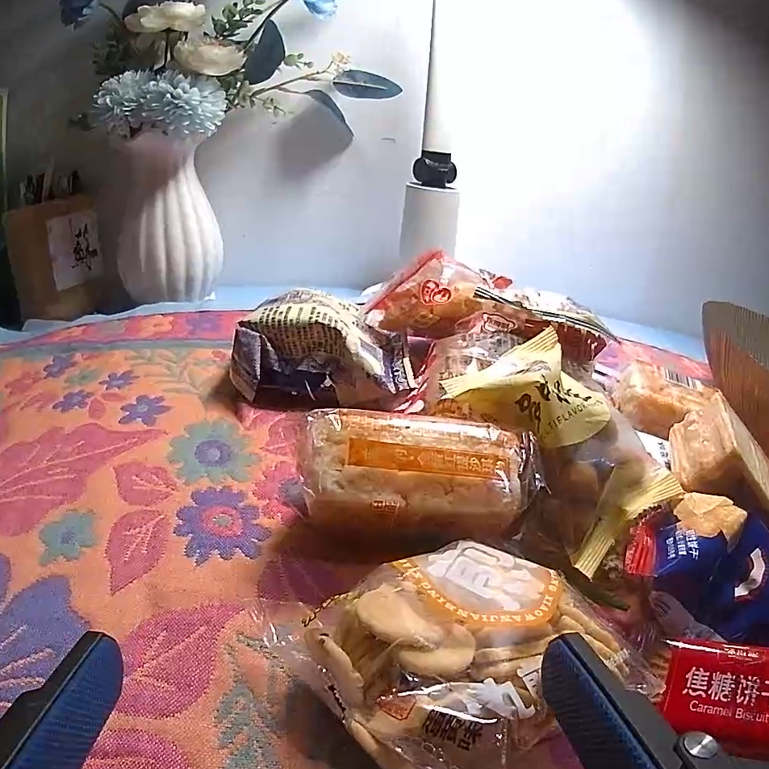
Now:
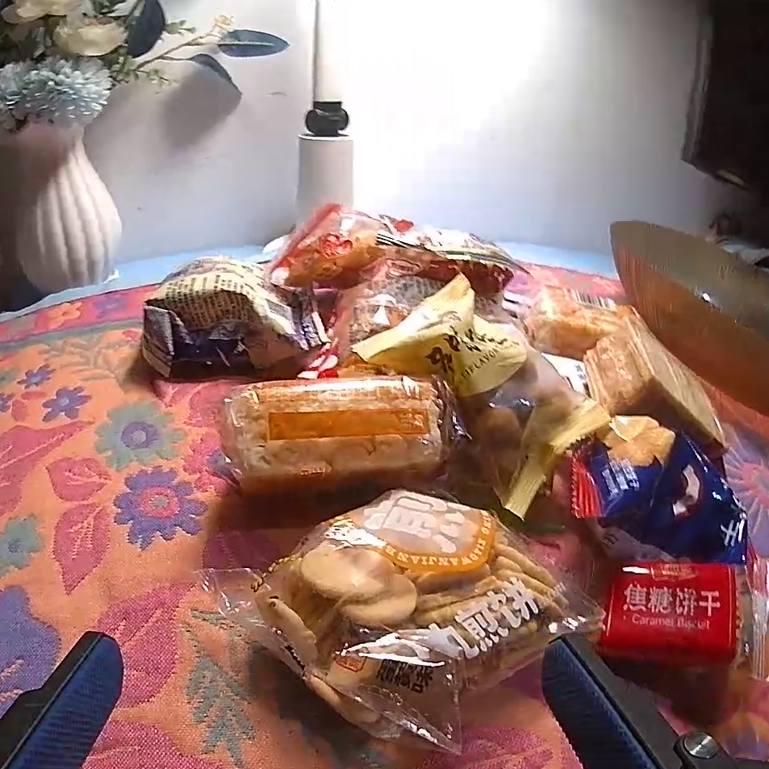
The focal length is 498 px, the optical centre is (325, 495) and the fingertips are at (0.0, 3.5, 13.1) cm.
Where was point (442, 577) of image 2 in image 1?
[503, 632]
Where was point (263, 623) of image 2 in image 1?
[309, 659]
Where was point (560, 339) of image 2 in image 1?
[646, 415]
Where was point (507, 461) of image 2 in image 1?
[583, 518]
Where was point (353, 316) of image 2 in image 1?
[444, 365]
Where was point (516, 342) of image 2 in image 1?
[601, 402]
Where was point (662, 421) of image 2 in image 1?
[737, 501]
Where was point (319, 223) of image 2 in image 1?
[419, 269]
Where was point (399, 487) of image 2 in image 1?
[468, 538]
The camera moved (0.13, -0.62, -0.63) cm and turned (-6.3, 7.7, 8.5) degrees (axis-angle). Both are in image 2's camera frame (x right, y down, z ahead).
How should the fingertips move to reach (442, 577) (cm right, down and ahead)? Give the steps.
Same point in image 1: (503, 632)
Lens distortion: too large to triangulate
Estimated depth ≈ 13.5 cm
Right of the camera = (x − centre x) × depth ÷ focal length = (442 − 325) × 13.5 ÷ 498 = 3.2 cm
Down from the camera = (y − centre y) × depth ÷ focal length = (577 − 495) × 13.5 ÷ 498 = 2.2 cm
Offset = (right, down, depth) − fingertips = (3.2, 2.2, 13.5) − (0.0, 3.5, 13.1) = (3.2, -1.3, 0.4) cm
If I closed now, would that point be between the fingertips? maybe
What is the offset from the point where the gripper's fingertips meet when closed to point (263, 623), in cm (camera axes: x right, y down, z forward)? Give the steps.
Same point in image 1: (309, 659)
Lens distortion: too large to triangulate
Estimated depth ≈ 15.8 cm
Right of the camera = (x − centre x) × depth ÷ focal length = (263 − 325) × 15.8 ÷ 498 = -2.0 cm
Down from the camera = (y − centre y) × depth ÷ focal length = (623 − 495) × 15.8 ÷ 498 = 4.1 cm
Offset = (right, down, depth) − fingertips = (-2.0, 4.1, 15.8) − (0.0, 3.5, 13.1) = (-2.0, 0.6, 2.7) cm
If I closed now, would that point be between the fingertips? no
